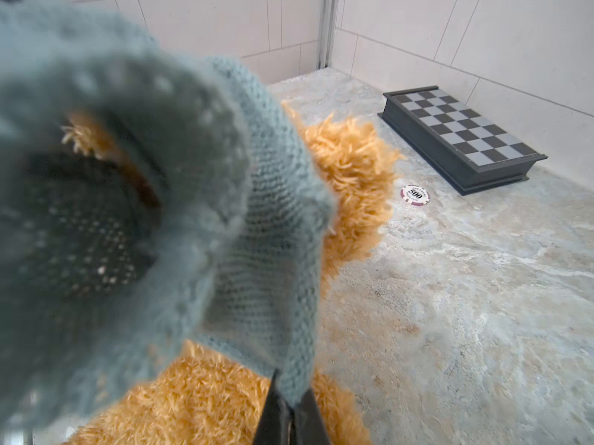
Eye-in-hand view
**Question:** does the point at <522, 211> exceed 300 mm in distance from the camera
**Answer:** Yes.

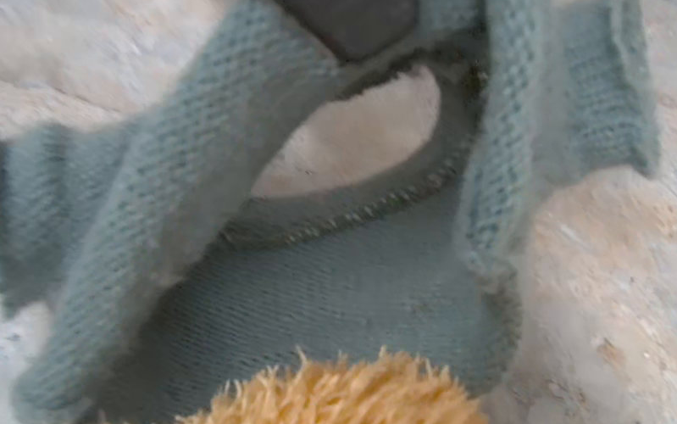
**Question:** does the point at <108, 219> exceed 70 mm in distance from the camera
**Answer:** Yes.

